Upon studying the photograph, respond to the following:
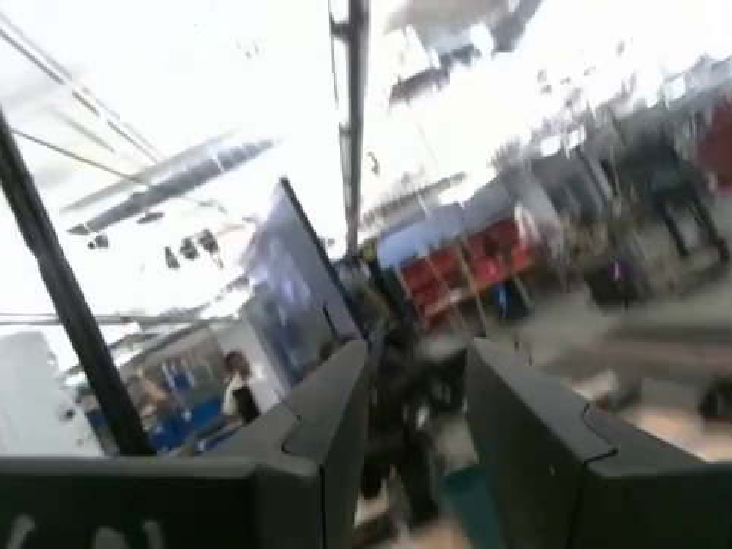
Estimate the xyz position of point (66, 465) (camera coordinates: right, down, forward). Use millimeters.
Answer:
(-21, 14, 35)

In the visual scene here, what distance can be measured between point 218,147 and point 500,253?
2.500 meters

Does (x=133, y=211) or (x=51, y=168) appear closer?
(x=51, y=168)

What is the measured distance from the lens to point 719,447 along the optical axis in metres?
0.545

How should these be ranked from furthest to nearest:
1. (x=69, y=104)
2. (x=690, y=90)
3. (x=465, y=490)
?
(x=690, y=90) > (x=69, y=104) > (x=465, y=490)

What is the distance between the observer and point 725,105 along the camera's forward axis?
12.166ft

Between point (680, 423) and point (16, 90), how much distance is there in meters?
3.192

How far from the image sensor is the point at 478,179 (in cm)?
433.7

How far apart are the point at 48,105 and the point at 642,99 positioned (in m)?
4.157

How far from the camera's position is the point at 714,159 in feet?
12.389

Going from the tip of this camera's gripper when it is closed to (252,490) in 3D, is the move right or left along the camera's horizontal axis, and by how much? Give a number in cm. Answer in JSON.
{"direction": "left", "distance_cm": 1.8}

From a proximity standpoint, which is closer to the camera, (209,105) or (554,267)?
(209,105)

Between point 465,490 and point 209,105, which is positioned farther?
point 209,105

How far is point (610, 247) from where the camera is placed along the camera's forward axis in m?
4.125

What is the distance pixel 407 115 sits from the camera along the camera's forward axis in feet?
13.590

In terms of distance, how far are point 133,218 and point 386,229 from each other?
86.05 inches

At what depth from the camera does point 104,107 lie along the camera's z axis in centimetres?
292.1

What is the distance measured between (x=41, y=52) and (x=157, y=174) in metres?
1.358

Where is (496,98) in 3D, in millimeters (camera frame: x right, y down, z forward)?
(1076, -1454, 4082)

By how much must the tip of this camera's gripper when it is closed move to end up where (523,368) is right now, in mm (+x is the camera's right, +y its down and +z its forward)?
(18, -2, -21)

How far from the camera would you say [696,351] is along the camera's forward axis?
2846 mm

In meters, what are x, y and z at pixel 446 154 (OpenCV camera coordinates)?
(0.688, -1.029, 4.261)

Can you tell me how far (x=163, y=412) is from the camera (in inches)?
161.39

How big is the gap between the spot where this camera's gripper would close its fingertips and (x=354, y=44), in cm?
303.8

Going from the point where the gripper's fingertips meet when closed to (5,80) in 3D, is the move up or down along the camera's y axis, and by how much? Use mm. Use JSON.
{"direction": "up", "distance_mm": 1011}

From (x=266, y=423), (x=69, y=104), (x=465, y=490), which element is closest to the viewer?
(x=266, y=423)

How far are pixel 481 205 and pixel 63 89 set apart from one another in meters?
3.170
